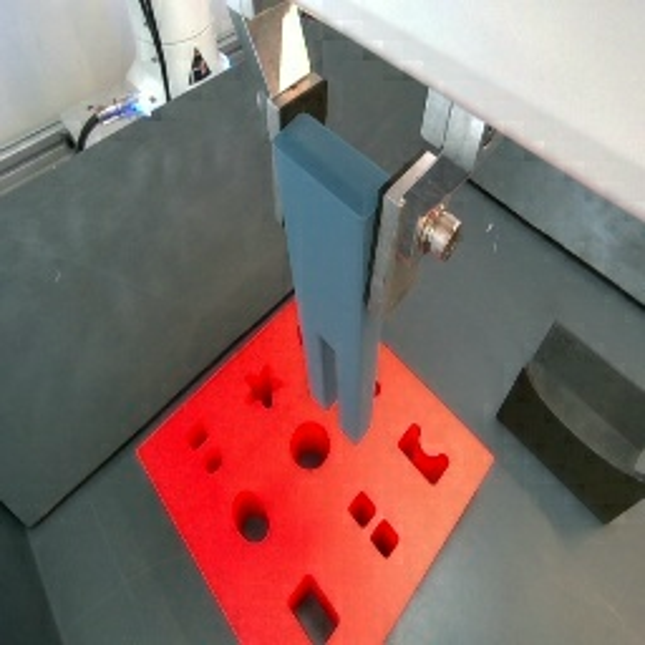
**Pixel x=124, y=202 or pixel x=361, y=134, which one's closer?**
pixel x=124, y=202

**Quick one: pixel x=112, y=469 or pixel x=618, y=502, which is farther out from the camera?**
pixel x=112, y=469

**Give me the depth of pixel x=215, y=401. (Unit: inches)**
14.8

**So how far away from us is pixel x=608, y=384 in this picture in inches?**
16.0

